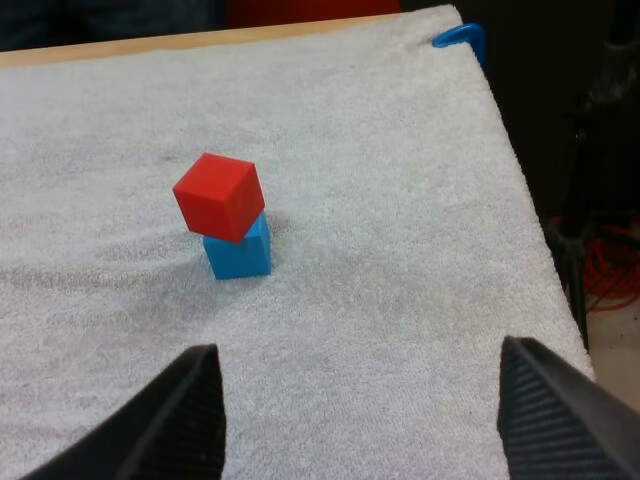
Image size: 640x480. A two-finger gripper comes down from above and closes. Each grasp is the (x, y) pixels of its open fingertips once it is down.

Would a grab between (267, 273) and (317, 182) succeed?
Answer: No

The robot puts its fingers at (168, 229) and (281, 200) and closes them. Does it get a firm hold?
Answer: Yes

